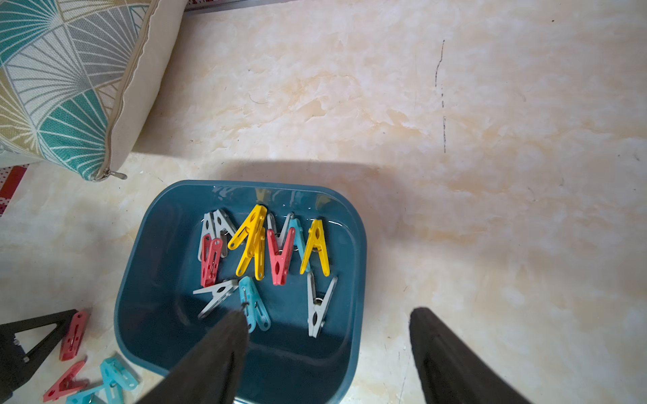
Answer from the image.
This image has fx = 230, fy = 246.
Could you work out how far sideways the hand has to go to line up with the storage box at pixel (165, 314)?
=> Around 18.0 centimeters to the left.
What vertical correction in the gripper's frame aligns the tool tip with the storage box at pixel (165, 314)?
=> It's 13.4 centimeters down in the gripper's frame.
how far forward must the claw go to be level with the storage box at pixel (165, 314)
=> 10.9 centimeters more.
